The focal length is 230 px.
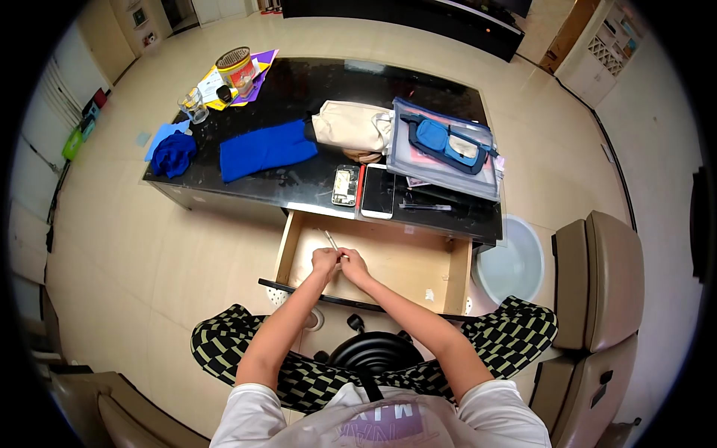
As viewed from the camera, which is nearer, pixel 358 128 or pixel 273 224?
pixel 358 128

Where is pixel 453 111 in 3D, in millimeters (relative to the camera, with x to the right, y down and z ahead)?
(326, -395, 685)

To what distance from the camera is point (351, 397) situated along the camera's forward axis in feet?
1.272

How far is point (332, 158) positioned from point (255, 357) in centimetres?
50.7

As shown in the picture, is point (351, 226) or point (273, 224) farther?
point (273, 224)

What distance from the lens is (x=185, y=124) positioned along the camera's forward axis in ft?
2.074

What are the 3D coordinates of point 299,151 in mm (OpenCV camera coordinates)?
(-166, -203, 598)

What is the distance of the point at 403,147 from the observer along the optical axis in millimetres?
567

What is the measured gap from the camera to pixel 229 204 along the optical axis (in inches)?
33.79

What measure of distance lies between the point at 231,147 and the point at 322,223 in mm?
387

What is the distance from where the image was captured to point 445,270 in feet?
2.424

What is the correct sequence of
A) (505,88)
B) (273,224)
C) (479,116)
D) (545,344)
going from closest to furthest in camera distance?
(545,344) < (479,116) < (273,224) < (505,88)

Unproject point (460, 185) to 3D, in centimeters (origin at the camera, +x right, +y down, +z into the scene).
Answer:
(26.5, -10.4, 55.8)

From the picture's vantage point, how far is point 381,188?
62.6cm

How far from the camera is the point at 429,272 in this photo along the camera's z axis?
0.733m

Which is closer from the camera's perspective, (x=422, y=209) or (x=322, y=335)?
(x=422, y=209)

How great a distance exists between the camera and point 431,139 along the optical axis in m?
0.570

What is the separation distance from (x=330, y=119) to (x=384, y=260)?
45.9 centimetres

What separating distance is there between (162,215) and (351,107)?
1.168 metres

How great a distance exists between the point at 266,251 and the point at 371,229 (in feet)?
1.362

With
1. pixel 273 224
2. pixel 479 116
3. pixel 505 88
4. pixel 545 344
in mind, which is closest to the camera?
pixel 545 344

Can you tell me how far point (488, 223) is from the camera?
22.81 inches

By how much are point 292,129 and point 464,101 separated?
2.103 ft
